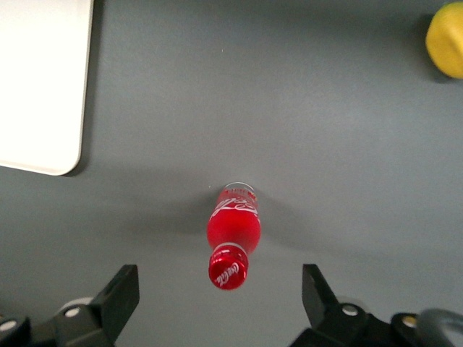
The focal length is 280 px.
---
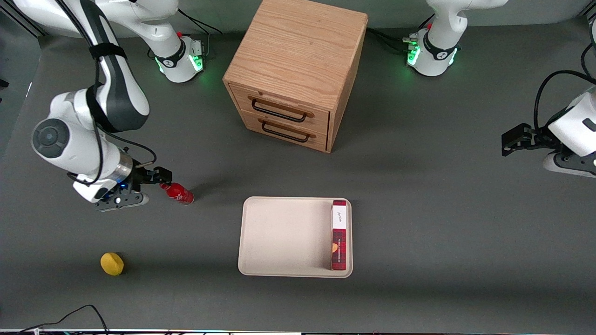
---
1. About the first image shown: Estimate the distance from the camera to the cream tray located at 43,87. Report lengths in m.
0.348
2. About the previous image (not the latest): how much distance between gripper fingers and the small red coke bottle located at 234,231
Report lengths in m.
0.074
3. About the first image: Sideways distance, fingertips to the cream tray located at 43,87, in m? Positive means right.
-0.232
